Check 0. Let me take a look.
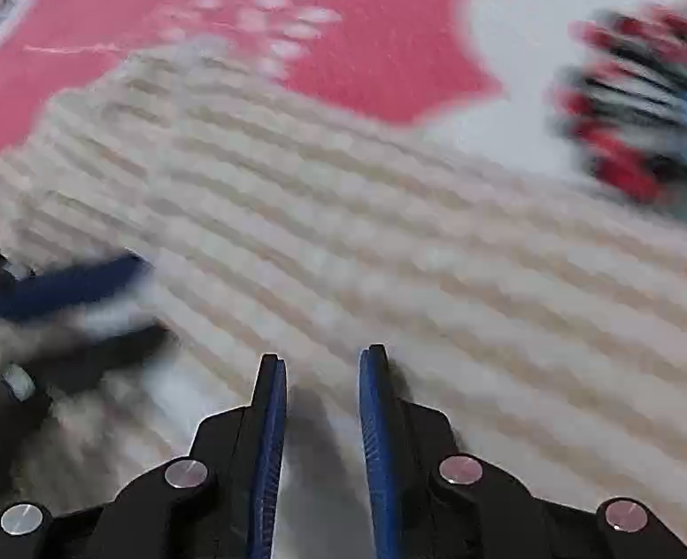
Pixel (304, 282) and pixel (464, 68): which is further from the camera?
pixel (464, 68)

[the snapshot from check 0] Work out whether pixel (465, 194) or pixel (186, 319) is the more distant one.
pixel (186, 319)

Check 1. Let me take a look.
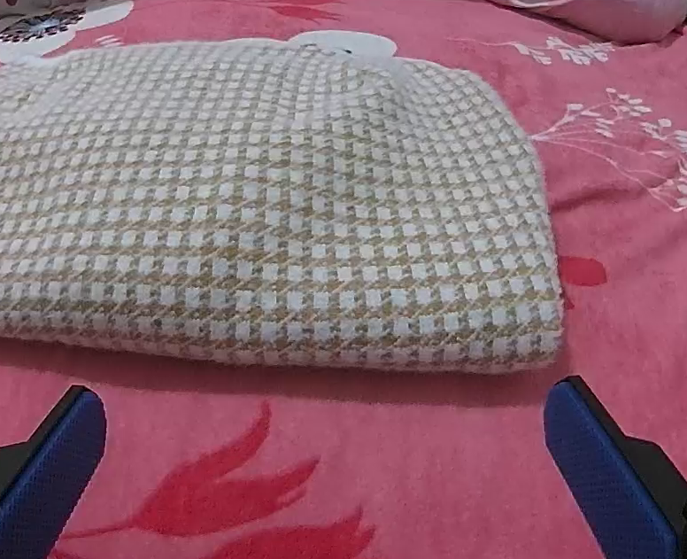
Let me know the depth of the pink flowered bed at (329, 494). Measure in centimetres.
21.9

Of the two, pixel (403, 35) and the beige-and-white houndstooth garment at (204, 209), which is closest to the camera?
beige-and-white houndstooth garment at (204, 209)

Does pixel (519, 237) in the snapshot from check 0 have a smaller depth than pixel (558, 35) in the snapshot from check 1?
Yep.

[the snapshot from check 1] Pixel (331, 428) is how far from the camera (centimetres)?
23.9

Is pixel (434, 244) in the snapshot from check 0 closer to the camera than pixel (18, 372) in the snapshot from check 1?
Yep.

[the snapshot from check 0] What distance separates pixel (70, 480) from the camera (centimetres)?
15.6

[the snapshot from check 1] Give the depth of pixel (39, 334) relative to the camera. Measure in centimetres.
23.7

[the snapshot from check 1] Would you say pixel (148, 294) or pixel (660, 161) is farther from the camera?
pixel (660, 161)

